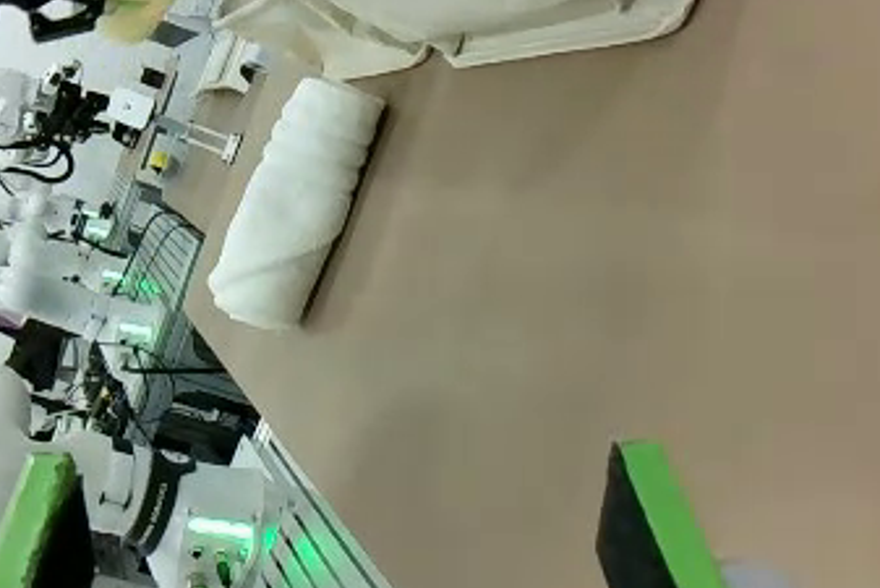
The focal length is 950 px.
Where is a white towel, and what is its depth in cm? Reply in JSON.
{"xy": [298, 194], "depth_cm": 74.8}
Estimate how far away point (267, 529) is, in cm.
107.8
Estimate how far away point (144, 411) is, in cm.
215.3
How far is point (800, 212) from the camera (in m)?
0.329
